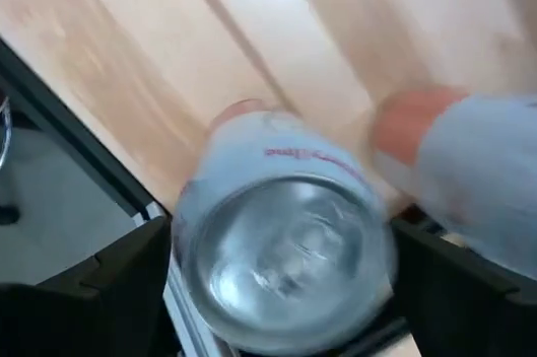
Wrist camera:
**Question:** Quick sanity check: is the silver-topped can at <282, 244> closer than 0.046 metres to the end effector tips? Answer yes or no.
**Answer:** yes

